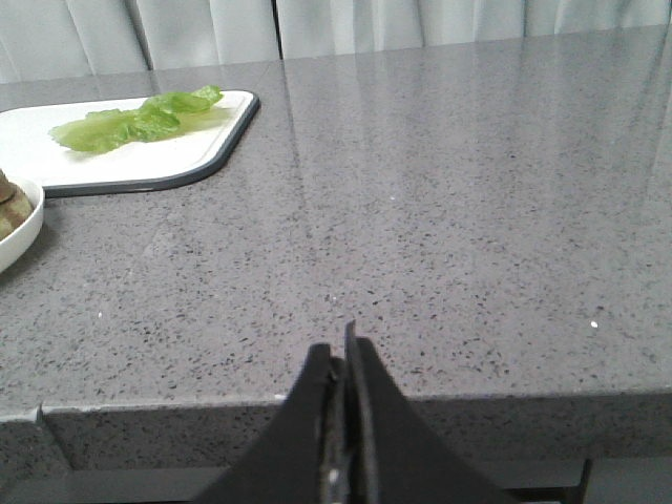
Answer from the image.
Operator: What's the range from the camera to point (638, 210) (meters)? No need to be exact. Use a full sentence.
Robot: Point (638, 210) is at a depth of 0.29 meters.
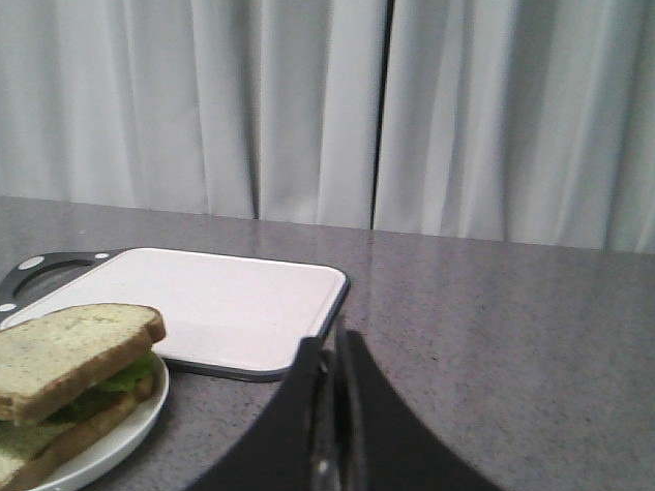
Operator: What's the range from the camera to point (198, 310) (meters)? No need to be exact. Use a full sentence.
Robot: Point (198, 310) is at a depth of 0.52 meters.
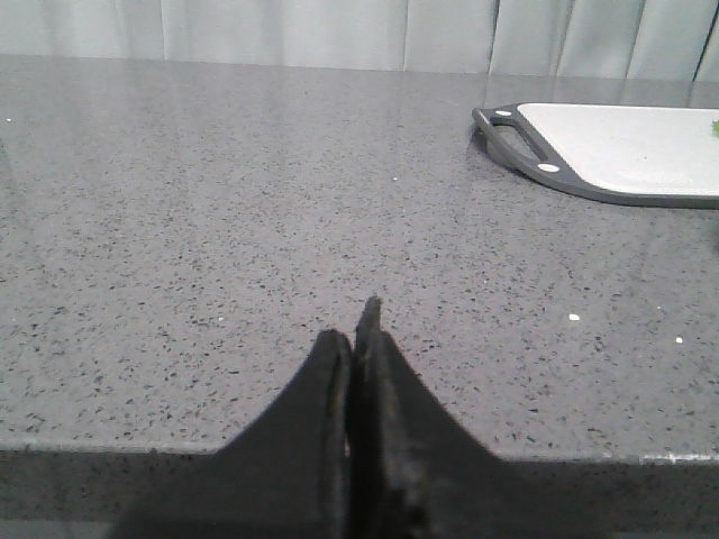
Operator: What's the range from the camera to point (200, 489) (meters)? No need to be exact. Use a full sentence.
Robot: Point (200, 489) is at a depth of 0.06 meters.
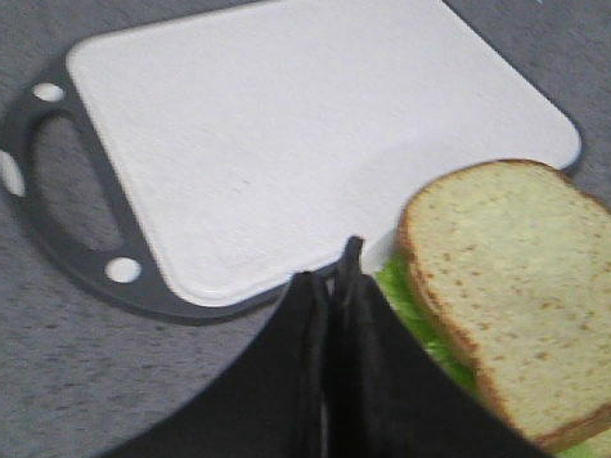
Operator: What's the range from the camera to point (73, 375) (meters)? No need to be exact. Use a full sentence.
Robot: Point (73, 375) is at a depth of 0.32 meters.
